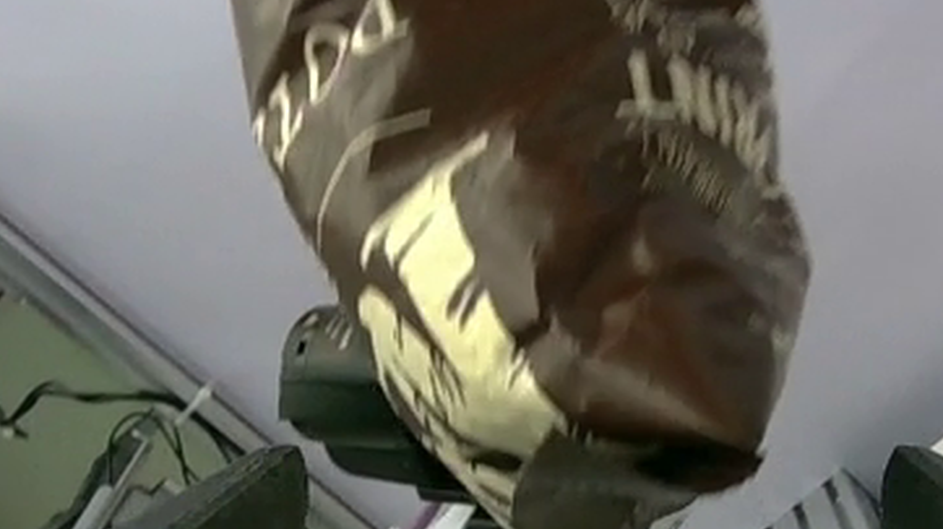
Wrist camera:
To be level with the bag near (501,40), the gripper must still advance 6 centimeters.
